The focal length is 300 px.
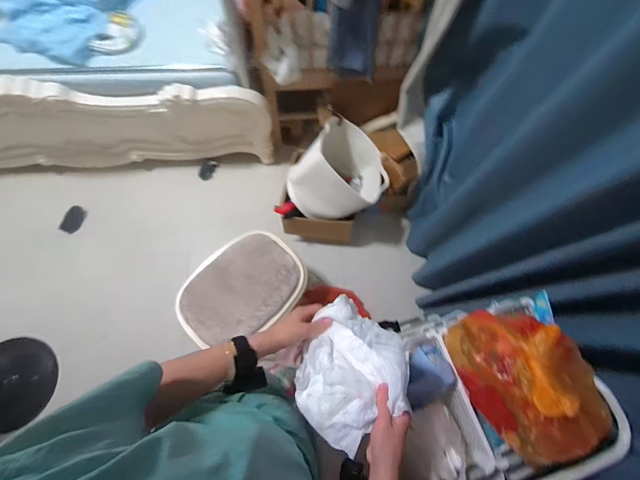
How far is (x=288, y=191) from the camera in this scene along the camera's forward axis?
1.317 meters

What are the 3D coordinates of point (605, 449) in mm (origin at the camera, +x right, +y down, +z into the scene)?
(528, 386, 545)

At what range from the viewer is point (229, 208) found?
1.707m

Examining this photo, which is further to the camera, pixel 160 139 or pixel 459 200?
pixel 160 139

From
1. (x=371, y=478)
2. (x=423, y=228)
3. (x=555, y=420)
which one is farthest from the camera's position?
(x=423, y=228)

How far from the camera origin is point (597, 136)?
573 millimetres

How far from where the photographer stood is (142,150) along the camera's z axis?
4.912 ft

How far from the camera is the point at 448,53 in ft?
3.145

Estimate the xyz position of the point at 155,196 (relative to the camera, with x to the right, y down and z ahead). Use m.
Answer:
(-0.898, -0.239, 1.616)

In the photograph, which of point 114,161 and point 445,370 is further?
point 114,161

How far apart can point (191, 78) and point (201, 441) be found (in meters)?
1.351

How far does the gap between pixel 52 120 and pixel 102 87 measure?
319 mm

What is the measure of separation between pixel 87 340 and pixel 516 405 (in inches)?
81.19

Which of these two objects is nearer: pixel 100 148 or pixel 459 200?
pixel 459 200

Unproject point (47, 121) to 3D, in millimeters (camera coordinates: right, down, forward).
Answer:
(-1179, -513, 1279)

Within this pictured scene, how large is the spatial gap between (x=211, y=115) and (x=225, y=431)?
142.9cm

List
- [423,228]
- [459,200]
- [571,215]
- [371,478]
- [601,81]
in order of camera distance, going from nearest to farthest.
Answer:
[371,478] < [601,81] < [571,215] < [459,200] < [423,228]

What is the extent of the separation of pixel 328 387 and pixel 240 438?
0.196 metres

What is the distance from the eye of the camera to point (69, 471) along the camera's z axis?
173 millimetres

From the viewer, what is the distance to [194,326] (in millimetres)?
986

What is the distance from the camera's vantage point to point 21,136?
4.369ft

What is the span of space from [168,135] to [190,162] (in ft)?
0.555

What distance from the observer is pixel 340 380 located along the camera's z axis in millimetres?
468
